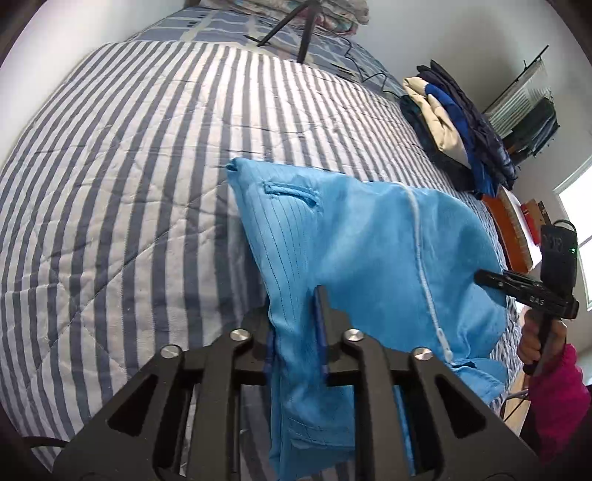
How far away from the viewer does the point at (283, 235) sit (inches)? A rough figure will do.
Depth: 5 inches.

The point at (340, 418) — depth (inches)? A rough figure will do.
About 4 inches from the camera.

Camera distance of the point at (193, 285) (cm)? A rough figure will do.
Roughly 14 centimetres from the viewpoint.

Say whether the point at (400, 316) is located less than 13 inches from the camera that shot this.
Yes

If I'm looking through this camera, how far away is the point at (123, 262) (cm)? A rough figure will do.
Roughly 12 centimetres.

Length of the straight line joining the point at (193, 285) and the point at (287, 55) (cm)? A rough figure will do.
Around 52 centimetres, point to point.

